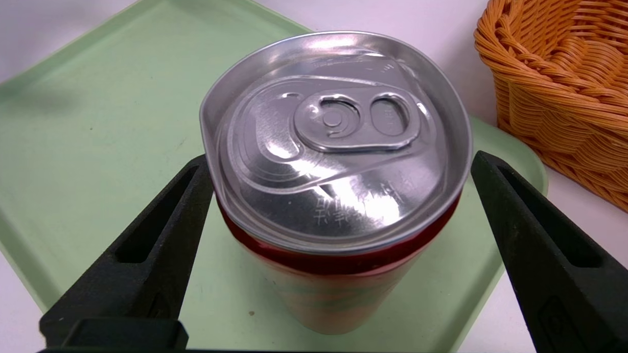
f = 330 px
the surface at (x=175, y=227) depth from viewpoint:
8 cm
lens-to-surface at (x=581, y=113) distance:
15 cm
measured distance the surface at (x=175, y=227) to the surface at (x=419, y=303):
15 cm
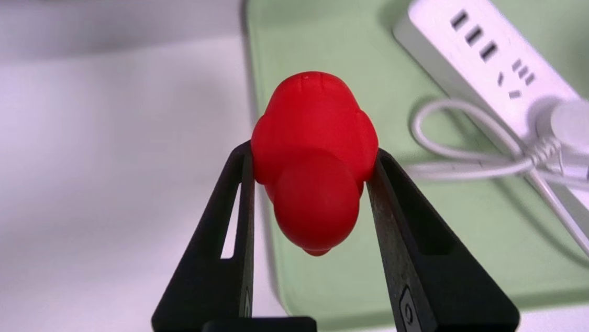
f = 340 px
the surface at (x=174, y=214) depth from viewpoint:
25 cm
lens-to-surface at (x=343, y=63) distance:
25 cm
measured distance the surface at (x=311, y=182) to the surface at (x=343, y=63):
17 cm
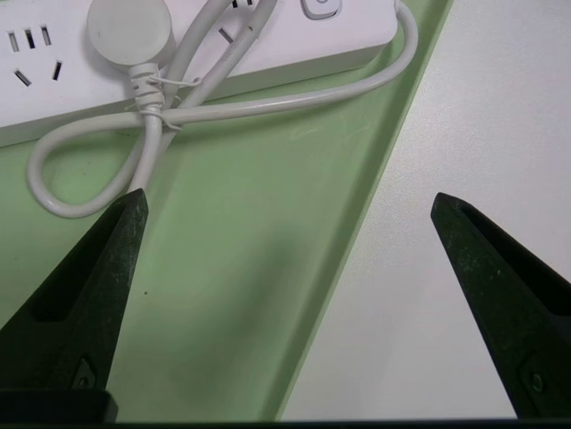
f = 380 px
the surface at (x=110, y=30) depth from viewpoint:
14 cm
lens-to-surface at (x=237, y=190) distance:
19 cm
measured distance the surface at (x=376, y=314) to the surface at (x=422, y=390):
5 cm
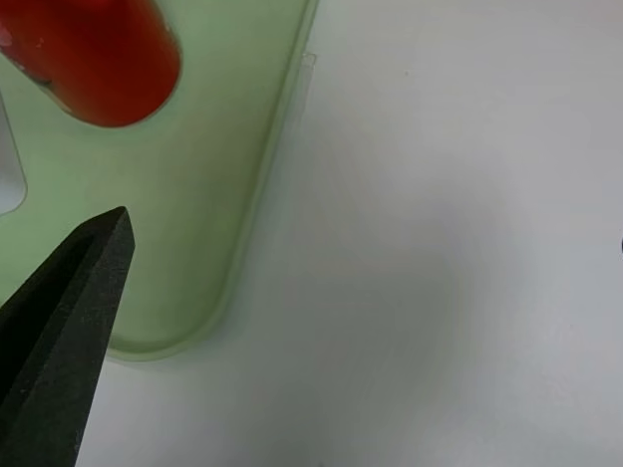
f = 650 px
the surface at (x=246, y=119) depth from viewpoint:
27 cm
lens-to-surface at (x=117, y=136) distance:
27 cm
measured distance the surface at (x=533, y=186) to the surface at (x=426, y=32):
8 cm
